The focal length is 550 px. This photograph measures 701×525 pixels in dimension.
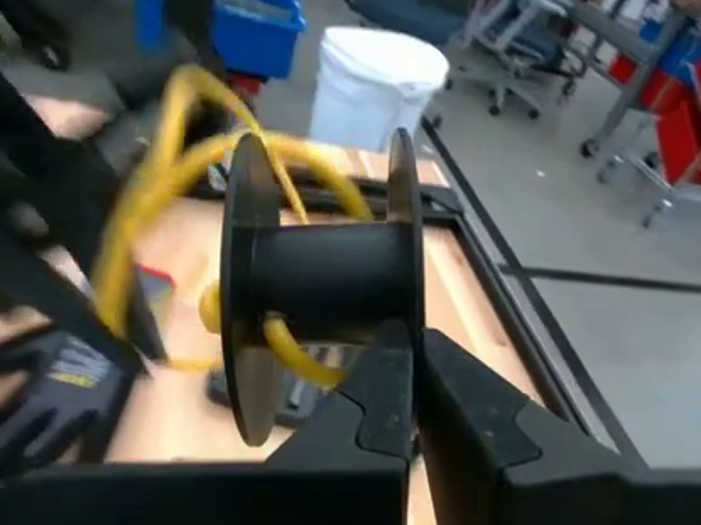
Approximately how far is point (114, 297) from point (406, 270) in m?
0.118

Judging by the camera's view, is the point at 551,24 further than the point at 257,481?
Yes

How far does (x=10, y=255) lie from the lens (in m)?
0.192

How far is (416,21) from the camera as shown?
2.541m

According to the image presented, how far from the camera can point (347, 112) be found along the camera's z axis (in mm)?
1785

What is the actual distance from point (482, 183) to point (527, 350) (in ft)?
7.277

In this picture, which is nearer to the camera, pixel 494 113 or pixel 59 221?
pixel 59 221

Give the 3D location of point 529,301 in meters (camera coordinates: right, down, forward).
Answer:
(0.676, 0.146, 2.052)

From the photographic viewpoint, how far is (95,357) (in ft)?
1.404

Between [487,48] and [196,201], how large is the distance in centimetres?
350.9

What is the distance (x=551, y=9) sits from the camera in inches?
126.91

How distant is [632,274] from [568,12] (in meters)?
1.861

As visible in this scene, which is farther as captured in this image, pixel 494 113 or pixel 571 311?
pixel 494 113

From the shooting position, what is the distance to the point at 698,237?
116.99 inches

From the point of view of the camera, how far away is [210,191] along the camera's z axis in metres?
0.642

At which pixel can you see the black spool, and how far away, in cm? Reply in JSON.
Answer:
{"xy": [320, 277], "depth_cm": 12.6}

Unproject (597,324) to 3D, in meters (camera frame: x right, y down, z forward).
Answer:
(0.940, 0.238, 2.062)

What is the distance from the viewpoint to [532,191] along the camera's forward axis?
2.784m
